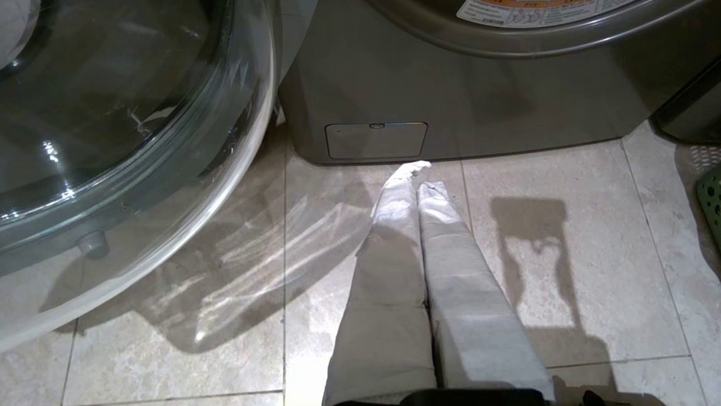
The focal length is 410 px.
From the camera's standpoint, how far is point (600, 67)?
57.5 cm

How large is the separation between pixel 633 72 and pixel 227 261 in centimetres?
72.4

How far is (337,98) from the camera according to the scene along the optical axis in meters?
0.583

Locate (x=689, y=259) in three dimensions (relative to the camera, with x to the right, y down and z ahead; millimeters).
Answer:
(613, 105, 722)

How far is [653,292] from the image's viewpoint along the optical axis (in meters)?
0.698

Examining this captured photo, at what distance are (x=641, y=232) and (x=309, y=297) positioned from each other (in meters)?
0.630

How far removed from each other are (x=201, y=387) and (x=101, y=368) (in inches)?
6.57

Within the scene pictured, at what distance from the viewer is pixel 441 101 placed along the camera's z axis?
607 millimetres

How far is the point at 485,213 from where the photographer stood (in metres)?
0.759

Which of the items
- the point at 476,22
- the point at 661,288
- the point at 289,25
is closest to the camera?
the point at 289,25

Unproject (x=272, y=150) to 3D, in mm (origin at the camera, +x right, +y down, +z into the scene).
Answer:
(-171, -102, 816)

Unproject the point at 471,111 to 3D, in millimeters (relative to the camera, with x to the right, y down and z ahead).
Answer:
(176, -144, 638)

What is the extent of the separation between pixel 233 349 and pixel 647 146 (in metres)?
0.892

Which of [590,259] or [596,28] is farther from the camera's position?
[590,259]

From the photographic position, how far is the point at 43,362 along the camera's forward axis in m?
0.656

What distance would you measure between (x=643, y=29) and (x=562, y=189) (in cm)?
33.6

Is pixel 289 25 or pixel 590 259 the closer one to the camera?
pixel 289 25

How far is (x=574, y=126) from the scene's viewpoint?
72.8 centimetres

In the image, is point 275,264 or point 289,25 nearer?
point 289,25

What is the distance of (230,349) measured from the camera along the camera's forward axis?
0.664 m

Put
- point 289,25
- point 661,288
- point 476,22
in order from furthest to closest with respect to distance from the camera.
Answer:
1. point 661,288
2. point 476,22
3. point 289,25

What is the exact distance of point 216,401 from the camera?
62.4 cm

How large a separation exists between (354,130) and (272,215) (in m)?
0.227
